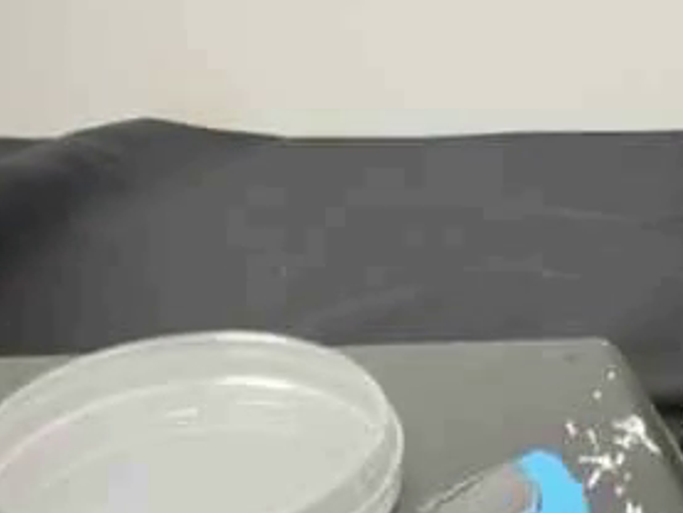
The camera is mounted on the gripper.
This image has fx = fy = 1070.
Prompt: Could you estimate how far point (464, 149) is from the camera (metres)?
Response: 1.041 metres

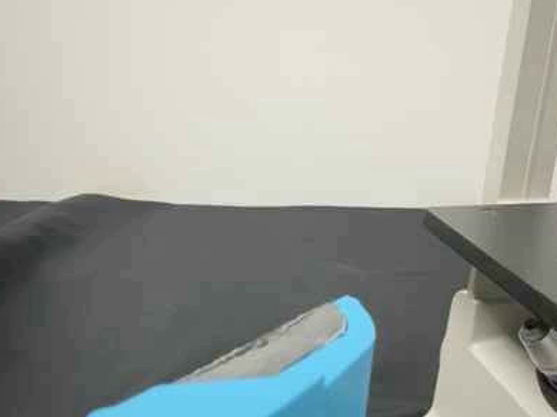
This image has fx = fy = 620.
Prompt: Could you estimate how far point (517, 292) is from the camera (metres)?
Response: 0.305 metres

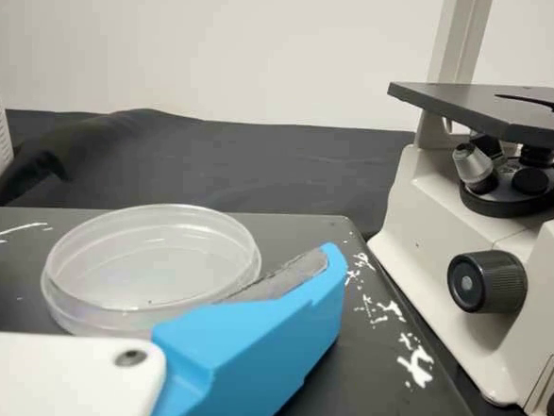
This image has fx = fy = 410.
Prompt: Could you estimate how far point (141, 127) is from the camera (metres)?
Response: 0.882 metres

